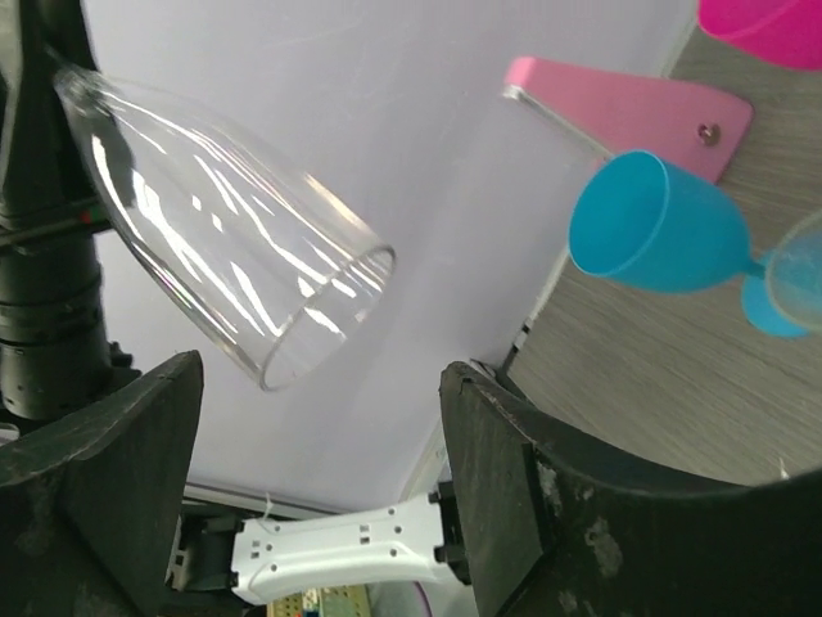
To get to the pink cup seen at (808, 35), must the blue cup seen at (672, 215) move right or left in the picture?
A) left
B) right
=> B
Image question: is the blue cup seen at (672, 215) up or down from the pink cup seen at (808, 35)?
A) up
B) down
=> B
Can you tell me whether moving the gripper 300 millimetres forward would leave its fingertips short of the pink cup seen at (808, 35)?
A) No
B) Yes
=> A
